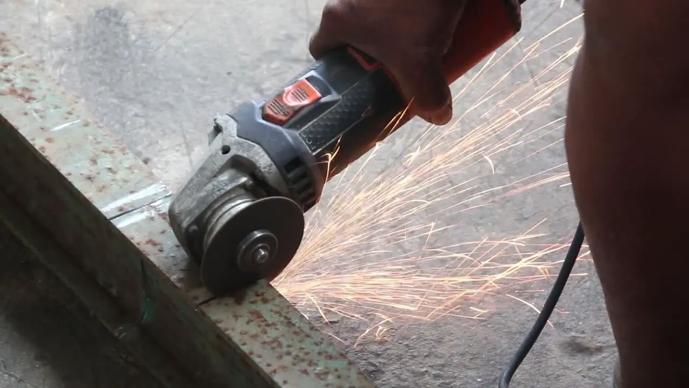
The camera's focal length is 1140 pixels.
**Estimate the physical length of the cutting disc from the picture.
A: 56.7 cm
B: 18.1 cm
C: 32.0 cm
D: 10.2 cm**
D

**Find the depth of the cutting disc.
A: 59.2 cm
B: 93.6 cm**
B

